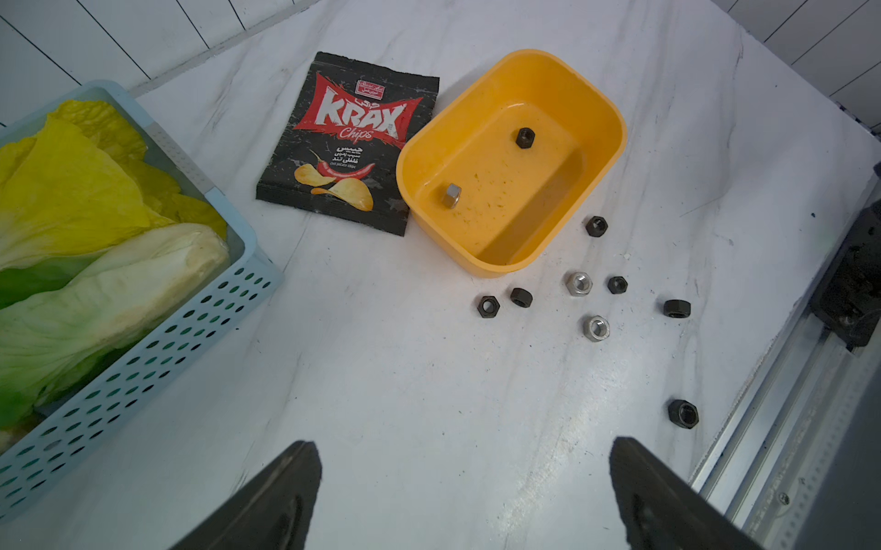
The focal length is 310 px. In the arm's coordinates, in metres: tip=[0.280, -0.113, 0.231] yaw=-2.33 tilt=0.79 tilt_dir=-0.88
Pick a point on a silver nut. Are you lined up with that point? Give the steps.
Silver nut: at (579, 283)
Spot straight below the gripper: (425, 402)
Gap right in the image: about 0.172 m
Gap up in the image: about 0.116 m
Image right, in the arm's axes = (cos(yaw), sin(yaw)) = (cos(-2.33), sin(-2.33)) = (-0.688, -0.725)
Image up, in the arm's axes = (-sin(yaw), cos(yaw)) = (0.725, -0.688)
Move = gap right * image right + gap up * image up = 0.172 * (-0.688, -0.725) + 0.116 * (0.725, -0.688) = (-0.034, -0.205) m
New position = tip + move = (0.280, -0.113) + (-0.034, -0.205) = (0.246, -0.318) m
Length of the move = sqrt((-0.034)^2 + (-0.205)^2) = 0.208 m
Lined up (within 0.02 m)? 0.208 >= 0.02, so no
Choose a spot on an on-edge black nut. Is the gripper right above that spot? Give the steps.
On-edge black nut: at (521, 296)
Spot straight below the gripper: (425, 402)
Gap right in the image: about 0.097 m
Gap up in the image: about 0.096 m
Image right, in the arm's axes = (cos(yaw), sin(yaw)) = (cos(-2.33), sin(-2.33)) = (-0.688, -0.725)
Image up, in the arm's axes = (-sin(yaw), cos(yaw)) = (0.725, -0.688)
Move = gap right * image right + gap up * image up = 0.097 * (-0.688, -0.725) + 0.096 * (0.725, -0.688) = (0.003, -0.136) m
New position = tip + move = (0.280, -0.113) + (0.003, -0.136) = (0.283, -0.249) m
Length of the move = sqrt(0.003^2 + (-0.136)^2) = 0.136 m
Lined up (within 0.02 m)? 0.136 >= 0.02, so no
